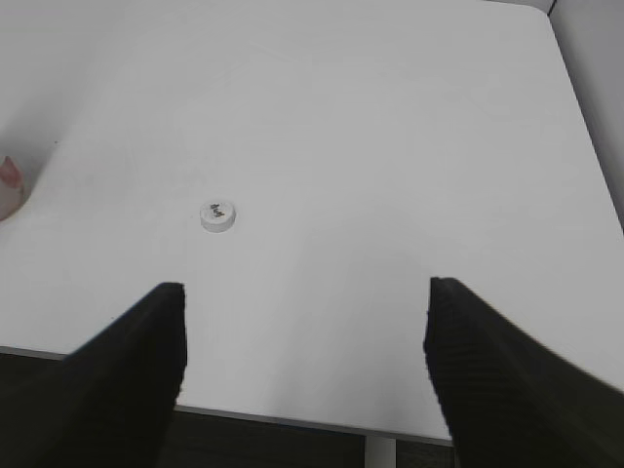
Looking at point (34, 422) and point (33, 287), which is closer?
point (34, 422)

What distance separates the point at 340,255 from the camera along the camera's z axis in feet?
1.34

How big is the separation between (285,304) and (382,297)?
7.9 cm

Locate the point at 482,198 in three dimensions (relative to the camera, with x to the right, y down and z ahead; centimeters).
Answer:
(15.9, -1.7, 45.5)

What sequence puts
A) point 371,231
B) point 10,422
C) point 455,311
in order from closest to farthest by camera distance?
1. point 10,422
2. point 455,311
3. point 371,231

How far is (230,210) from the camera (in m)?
0.42

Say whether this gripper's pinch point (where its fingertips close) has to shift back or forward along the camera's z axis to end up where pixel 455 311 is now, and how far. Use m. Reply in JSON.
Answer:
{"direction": "back", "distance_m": 0.021}

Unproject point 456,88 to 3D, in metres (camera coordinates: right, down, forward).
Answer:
(0.163, -0.147, 0.551)

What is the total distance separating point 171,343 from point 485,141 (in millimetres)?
460

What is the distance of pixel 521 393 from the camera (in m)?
0.07

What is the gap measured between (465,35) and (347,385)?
475mm

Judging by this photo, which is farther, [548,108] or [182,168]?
[548,108]

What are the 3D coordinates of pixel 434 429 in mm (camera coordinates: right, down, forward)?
(82, 147, 331)

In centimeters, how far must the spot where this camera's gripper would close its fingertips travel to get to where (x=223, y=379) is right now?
24.9

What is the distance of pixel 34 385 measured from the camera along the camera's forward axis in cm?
7.5

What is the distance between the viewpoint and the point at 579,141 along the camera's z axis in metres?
0.51

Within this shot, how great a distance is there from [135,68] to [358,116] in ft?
0.85

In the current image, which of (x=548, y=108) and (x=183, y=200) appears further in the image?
(x=548, y=108)

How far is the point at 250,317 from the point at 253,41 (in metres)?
0.36

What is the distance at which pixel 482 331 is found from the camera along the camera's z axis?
0.298 ft

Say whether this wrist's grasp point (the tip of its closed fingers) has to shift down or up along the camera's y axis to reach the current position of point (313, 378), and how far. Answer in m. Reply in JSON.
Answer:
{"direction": "down", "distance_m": 0.092}

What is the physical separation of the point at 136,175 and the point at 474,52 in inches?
16.70

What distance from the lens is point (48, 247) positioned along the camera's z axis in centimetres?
40.2

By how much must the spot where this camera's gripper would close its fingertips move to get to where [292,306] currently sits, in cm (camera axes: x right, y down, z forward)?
(-1.6, 4.7, 25.8)

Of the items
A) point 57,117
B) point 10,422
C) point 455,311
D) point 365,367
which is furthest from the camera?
point 57,117

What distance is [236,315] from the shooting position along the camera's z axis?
37.3cm

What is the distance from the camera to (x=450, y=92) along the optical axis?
547mm
